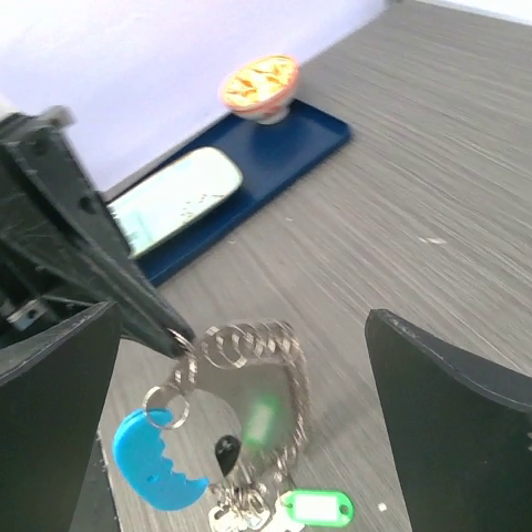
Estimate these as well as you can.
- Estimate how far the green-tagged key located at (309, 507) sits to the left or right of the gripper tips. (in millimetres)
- It's 46 mm to the right.
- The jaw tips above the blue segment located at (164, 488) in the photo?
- Yes.
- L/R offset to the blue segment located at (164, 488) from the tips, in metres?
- Around 0.047 m to the left.
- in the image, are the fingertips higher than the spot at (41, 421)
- Yes.
